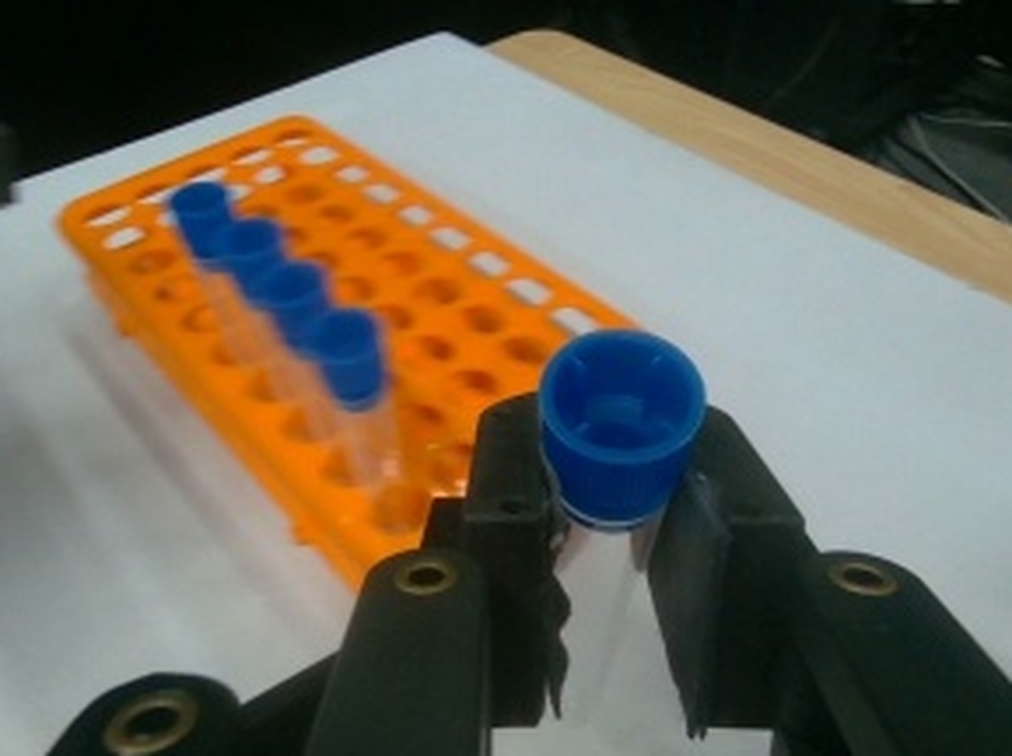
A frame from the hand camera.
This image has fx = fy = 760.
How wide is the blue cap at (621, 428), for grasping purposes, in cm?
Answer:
1.6cm
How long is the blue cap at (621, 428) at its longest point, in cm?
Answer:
2.3cm
